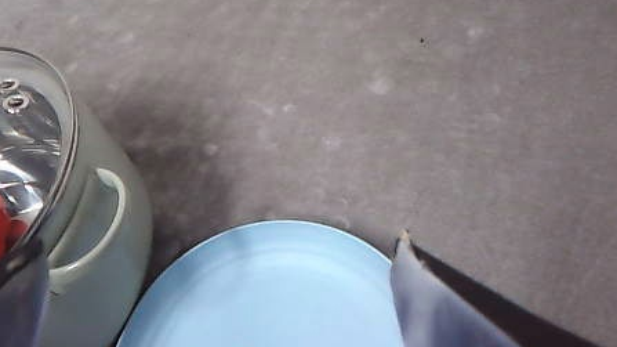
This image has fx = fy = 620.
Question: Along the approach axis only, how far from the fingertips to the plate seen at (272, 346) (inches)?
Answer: ~7.9 in

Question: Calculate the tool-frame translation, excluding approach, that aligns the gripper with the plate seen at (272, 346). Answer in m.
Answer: 0.033 m right; 0.192 m down

